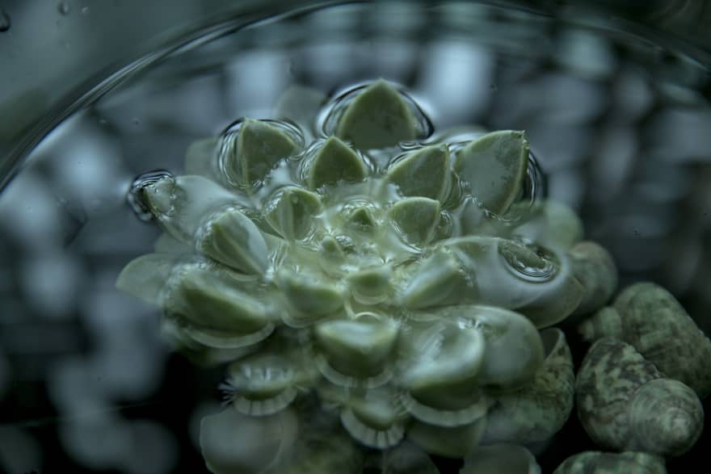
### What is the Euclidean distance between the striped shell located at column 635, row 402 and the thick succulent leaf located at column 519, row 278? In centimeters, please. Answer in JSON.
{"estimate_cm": 3}

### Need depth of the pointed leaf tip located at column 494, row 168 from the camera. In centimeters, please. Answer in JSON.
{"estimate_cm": 18}

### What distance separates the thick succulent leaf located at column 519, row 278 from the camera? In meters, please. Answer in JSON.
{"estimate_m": 0.18}

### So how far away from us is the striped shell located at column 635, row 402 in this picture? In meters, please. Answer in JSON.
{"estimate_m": 0.17}

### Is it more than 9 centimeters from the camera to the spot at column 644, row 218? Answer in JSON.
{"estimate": true}

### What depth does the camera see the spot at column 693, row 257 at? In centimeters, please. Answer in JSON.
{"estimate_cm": 20}

